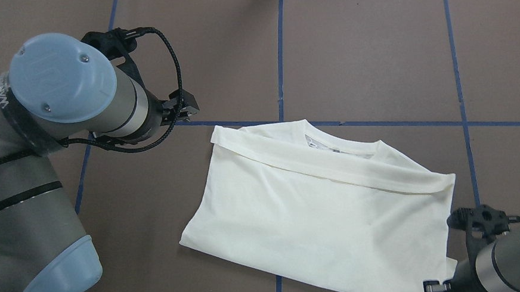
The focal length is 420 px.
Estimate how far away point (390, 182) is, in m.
0.846
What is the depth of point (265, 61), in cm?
95.3
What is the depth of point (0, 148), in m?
0.381
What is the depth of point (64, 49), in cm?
35.5
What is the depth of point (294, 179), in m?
0.840
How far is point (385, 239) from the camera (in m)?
0.795
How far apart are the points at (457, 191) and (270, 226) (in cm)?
38.6
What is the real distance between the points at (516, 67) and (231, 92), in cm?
65.0
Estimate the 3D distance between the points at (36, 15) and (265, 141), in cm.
64.0
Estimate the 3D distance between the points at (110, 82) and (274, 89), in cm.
56.4
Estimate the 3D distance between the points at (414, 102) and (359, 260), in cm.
38.2
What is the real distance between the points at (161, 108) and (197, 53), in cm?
45.0
